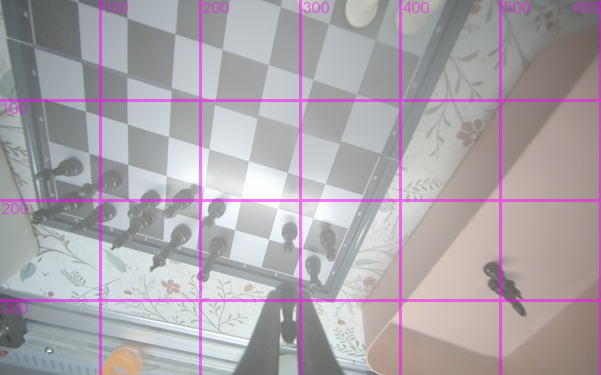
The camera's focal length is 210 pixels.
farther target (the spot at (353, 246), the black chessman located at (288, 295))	spot at (353, 246)
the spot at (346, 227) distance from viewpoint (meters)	0.158
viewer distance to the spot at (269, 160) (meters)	0.142
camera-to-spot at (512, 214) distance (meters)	0.167
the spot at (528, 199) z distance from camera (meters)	0.163
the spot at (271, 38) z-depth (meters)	0.118
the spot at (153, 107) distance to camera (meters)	0.134
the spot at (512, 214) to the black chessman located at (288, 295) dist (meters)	0.194
